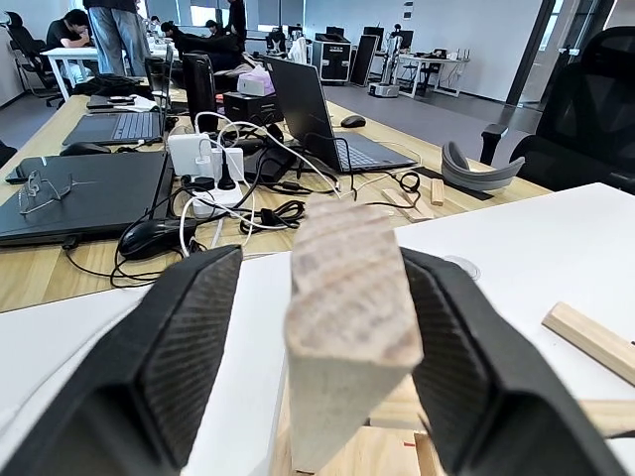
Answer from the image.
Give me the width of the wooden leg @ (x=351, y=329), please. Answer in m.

0.028 meters

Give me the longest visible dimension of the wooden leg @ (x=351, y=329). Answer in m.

0.071 meters

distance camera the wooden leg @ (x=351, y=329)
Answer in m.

0.065 meters

